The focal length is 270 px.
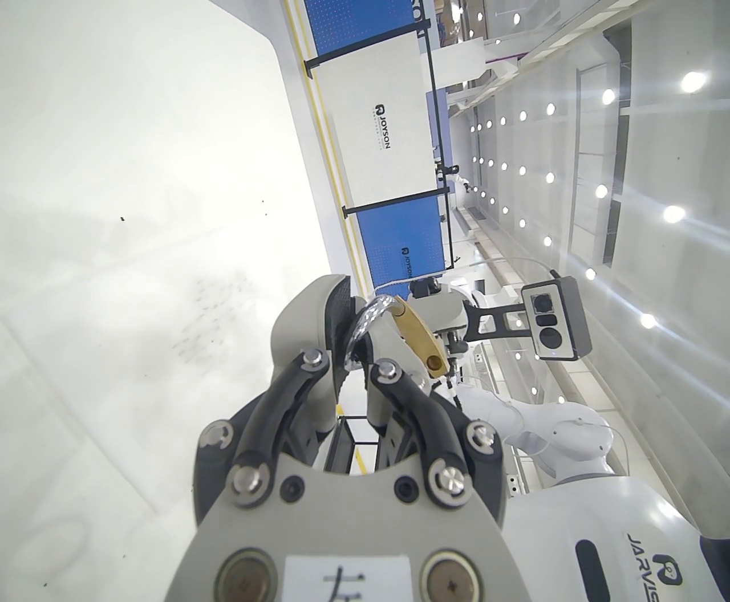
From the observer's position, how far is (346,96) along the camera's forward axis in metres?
2.713

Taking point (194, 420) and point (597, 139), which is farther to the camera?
point (597, 139)

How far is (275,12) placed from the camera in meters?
2.067

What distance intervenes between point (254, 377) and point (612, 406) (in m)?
8.434

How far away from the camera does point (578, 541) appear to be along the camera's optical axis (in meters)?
0.303

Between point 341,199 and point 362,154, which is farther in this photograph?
point 341,199

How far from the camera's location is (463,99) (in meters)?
7.551

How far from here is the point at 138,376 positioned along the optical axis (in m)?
0.219

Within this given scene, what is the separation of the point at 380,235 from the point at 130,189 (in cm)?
340.2

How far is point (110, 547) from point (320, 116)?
3.476m

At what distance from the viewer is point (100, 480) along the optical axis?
0.182 metres

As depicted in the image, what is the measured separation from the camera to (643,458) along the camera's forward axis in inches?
193.60

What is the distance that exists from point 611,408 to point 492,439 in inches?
333.66

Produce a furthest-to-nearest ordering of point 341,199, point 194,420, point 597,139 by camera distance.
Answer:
point 597,139, point 341,199, point 194,420

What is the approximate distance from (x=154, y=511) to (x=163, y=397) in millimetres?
96

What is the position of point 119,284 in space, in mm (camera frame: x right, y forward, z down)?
(-191, 212, -14)

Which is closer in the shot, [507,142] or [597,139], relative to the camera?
[597,139]

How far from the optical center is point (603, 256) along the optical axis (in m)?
5.755

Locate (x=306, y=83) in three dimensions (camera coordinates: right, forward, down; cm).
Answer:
(-48.2, 259.5, -215.0)

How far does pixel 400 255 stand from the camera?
357.0 cm

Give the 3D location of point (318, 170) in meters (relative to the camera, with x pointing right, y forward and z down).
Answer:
(-0.374, 2.743, -1.337)

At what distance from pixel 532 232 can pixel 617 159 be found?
268.1 cm

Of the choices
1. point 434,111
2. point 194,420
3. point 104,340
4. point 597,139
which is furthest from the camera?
point 597,139
